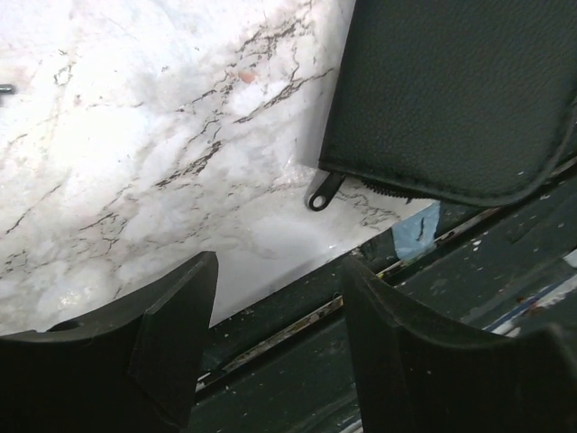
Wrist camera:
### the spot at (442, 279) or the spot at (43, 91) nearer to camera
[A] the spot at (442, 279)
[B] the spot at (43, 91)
[B]

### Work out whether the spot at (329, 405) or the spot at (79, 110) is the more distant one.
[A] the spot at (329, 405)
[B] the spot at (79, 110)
[A]

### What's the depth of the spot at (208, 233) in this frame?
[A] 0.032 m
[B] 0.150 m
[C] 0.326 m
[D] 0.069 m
[B]

